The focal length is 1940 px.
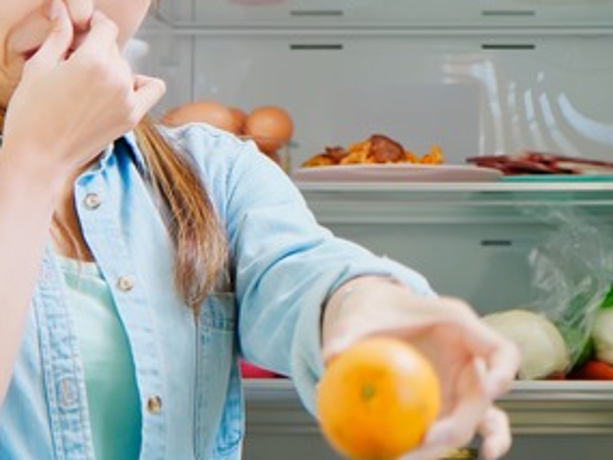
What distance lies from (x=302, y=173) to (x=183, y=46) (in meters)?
0.34

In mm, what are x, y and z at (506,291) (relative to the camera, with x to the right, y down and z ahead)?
(276, 84, 2667)

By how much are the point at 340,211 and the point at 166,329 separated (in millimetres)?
1397

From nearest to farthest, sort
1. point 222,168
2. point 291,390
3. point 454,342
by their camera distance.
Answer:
point 454,342
point 222,168
point 291,390

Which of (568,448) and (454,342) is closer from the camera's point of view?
(454,342)

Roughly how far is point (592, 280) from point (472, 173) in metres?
0.22

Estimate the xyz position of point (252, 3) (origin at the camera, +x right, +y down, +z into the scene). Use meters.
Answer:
(-0.07, -0.30, 2.59)

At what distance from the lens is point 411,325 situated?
0.87 m

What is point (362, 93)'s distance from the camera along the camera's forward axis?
8.85 ft

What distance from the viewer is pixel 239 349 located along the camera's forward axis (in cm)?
131

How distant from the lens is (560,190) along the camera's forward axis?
2.52 m

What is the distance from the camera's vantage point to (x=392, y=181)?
249cm

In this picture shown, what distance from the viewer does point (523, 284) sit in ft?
8.74

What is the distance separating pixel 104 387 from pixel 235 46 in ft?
4.99

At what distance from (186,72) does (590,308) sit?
660mm

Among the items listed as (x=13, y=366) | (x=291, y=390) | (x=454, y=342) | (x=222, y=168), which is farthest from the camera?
(x=291, y=390)

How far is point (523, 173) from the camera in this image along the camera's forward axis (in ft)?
8.28

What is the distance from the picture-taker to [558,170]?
99.4 inches

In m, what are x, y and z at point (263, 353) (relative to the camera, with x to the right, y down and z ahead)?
(-0.03, 0.08, 1.23)

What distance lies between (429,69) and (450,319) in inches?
73.5

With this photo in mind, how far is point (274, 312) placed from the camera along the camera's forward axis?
3.97 feet

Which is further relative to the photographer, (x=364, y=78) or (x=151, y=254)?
(x=364, y=78)

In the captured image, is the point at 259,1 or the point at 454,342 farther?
the point at 259,1
